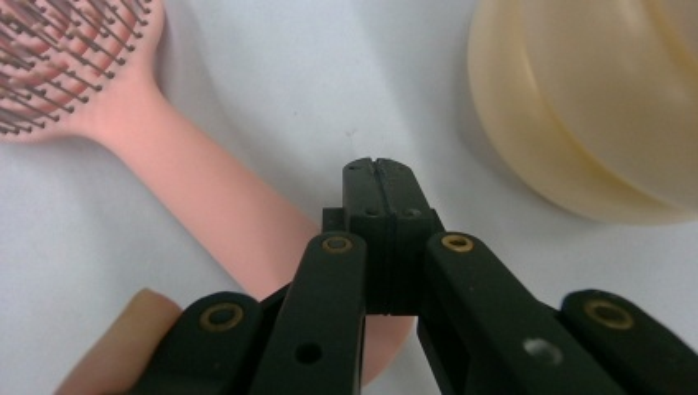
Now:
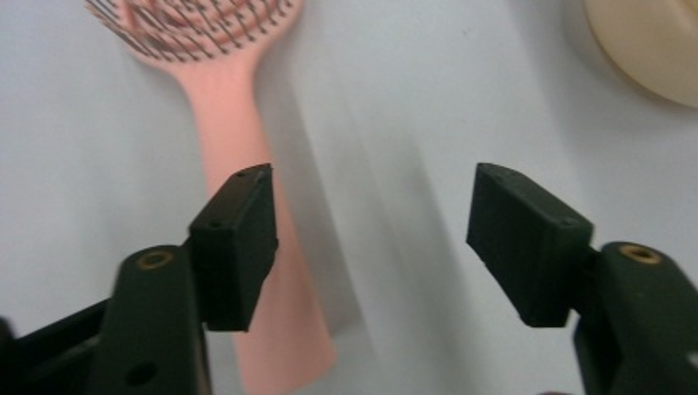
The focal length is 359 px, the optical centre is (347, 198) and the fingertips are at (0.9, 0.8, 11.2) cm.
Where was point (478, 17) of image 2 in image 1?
[363, 115]
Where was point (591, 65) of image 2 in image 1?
[488, 165]
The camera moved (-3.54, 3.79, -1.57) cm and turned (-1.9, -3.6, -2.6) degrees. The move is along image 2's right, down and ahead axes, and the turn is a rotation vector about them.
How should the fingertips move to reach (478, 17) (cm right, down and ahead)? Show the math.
Same point in image 1: (363, 115)
Lens distortion: small
Without the rotation = (363, 115) rotated by (1.9, 3.6, 2.6) degrees = (390, 103)
Disparity in x = 390 - 478 = -88 px
Pixels from centre = 390 - 347 = 43 px
Depth = (focal length * move right - pixels from centre * move ahead) / disparity = (359 * (-3.54) - 43 * (-1.57)) / (-88) = (-1270.86 - (-67.51)) / (-88) = -1203.35 / (-88) = 13.7 cm
Right of the camera = (x - centre x) * depth / focal length = (478 - 347) * 13.7 / 359 = 5.0 cm
Down from the camera = (y - centre y) * depth / focal length = (17 - 198) * 13.7 / 359 = -6.9 cm
From the fingertips = (right, down, depth) - fingertips = (5.0, -6.9, 13.7) - (0.9, 0.8, 11.2) = (4.1, -7.7, 2.5) cm
Would the fingertips close on that exact spot? no
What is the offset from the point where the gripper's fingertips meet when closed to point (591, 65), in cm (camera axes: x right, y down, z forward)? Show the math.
Same point in image 1: (488, 165)
Lens distortion: small
Without the rotation = (488, 165) rotated by (1.9, 3.6, 2.6) degrees = (517, 159)
Disparity in y = 159 - 65 = 94 px
Pixels from centre = 159 - 198 = -39 px
Depth = (focal length * move down - pixels from centre * move ahead) / disparity = (359 * 3.79 - (-39) * (-1.57)) / 94 = (1360.61 - 61.23) / 94 = 1299.38 / 94 = 13.8 cm
Right of the camera = (x - centre x) * depth / focal length = (591 - 347) * 13.8 / 359 = 9.4 cm
Down from the camera = (y - centre y) * depth / focal length = (65 - 198) * 13.8 / 359 = -5.1 cm
From the fingertips = (right, down, depth) - fingertips = (9.4, -5.1, 13.8) - (0.9, 0.8, 11.2) = (8.5, -5.9, 2.6) cm
Would the fingertips close on that exact spot? no
